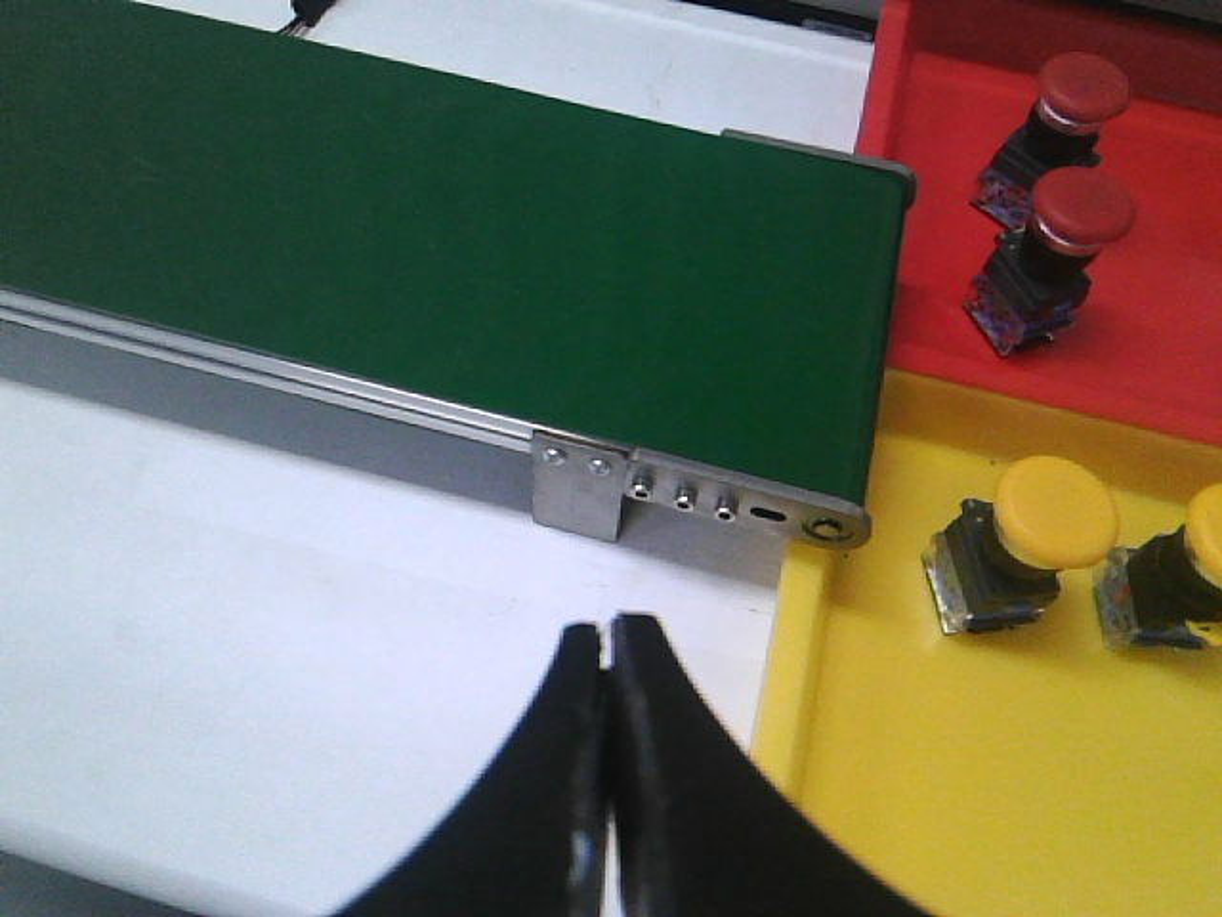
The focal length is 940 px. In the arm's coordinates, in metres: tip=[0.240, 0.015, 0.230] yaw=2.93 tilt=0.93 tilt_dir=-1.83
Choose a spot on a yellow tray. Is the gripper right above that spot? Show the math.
Yellow tray: at (1024, 772)
Where the gripper would land: (589, 906)
Error right in the image ≈ 0.147 m
Error up in the image ≈ 0.040 m
Image right, in the arm's axes = (cos(yaw), sin(yaw)) = (cos(2.93), sin(2.93)) = (-0.978, 0.210)
Image up, in the arm's axes = (-sin(yaw), cos(yaw)) = (-0.210, -0.978)
Move = error right · image right + error up · image up = 0.147 · (-0.978, 0.210) + 0.040 · (-0.210, -0.978) = (-0.152, -0.008) m
Target = tip + move = (0.240, 0.015) + (-0.152, -0.008) = (0.088, 0.007) m
Distance to move = √((-0.152)² + (-0.008)²) = 0.152 m
Lined up (within 0.02 m)? 0.152 ≥ 0.02, so no
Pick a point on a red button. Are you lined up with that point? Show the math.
Red button: at (1083, 86)
Where the gripper would land: (589, 906)
Error right in the image ≈ 0.199 m
Error up in the image ≈ 0.288 m
Image right, in the arm's axes = (cos(yaw), sin(yaw)) = (cos(2.93), sin(2.93)) = (-0.978, 0.210)
Image up, in the arm's axes = (-sin(yaw), cos(yaw)) = (-0.210, -0.978)
Move = error right · image right + error up · image up = 0.199 · (-0.978, 0.210) + 0.288 · (-0.210, -0.978) = (-0.255, -0.240) m
Target = tip + move = (0.240, 0.015) + (-0.255, -0.240) = (-0.015, -0.225) m
Distance to move = √((-0.255)² + (-0.240)²) = 0.350 m
Lined up (within 0.02 m)? 0.350 ≥ 0.02, so no
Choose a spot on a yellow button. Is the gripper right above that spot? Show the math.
Yellow button: at (1058, 524)
Where the gripper would land: (589, 906)
Error right in the image ≈ 0.140 m
Error up in the image ≈ 0.095 m
Image right, in the arm's axes = (cos(yaw), sin(yaw)) = (cos(2.93), sin(2.93)) = (-0.978, 0.210)
Image up, in the arm's axes = (-sin(yaw), cos(yaw)) = (-0.210, -0.978)
Move = error right · image right + error up · image up = 0.140 · (-0.978, 0.210) + 0.095 · (-0.210, -0.978) = (-0.157, -0.064) m
Target = tip + move = (0.240, 0.015) + (-0.157, -0.064) = (0.083, -0.049) m
Distance to move = √((-0.157)² + (-0.064)²) = 0.170 m
Lined up (within 0.02 m)? 0.170 ≥ 0.02, so no
